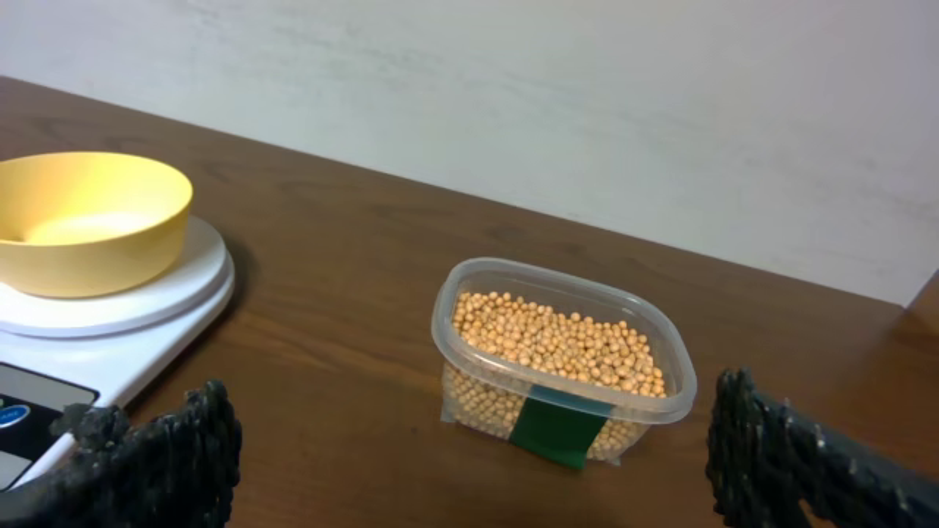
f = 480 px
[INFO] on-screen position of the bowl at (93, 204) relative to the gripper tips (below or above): above
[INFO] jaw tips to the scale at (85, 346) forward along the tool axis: 15cm
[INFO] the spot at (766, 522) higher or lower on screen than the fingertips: lower
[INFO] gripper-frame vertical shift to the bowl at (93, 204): 3cm down
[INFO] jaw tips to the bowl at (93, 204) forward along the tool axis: 24cm
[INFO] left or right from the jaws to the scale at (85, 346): left
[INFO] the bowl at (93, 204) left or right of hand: left
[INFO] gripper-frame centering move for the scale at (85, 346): 22cm to the left and 9cm down
